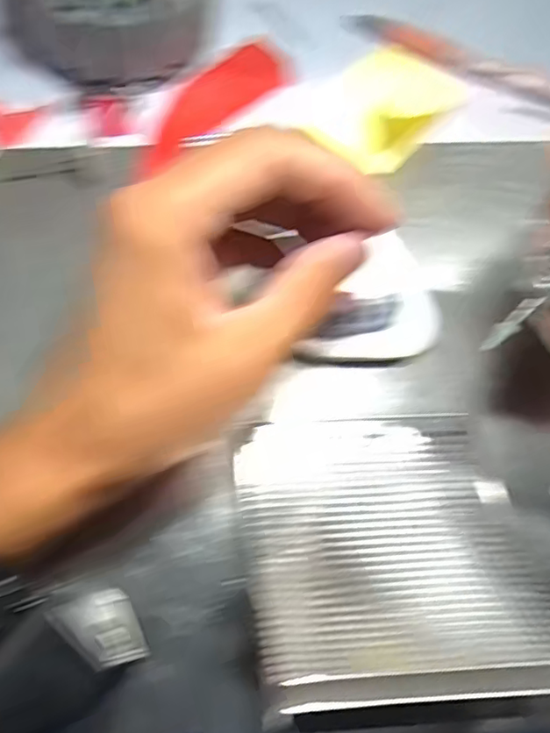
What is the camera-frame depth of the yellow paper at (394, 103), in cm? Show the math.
Edges: (336, 153), (428, 62)
Real size across the line of sight ~ 6.8 cm
Size in pixels = sqrt((428 - 336)**2 + (153 - 62)**2) = 129 px
Focal length ~ 590 px
Depth = focal length * real size / size in pixels = 590 * 6.8 / 129 = 31.1 cm
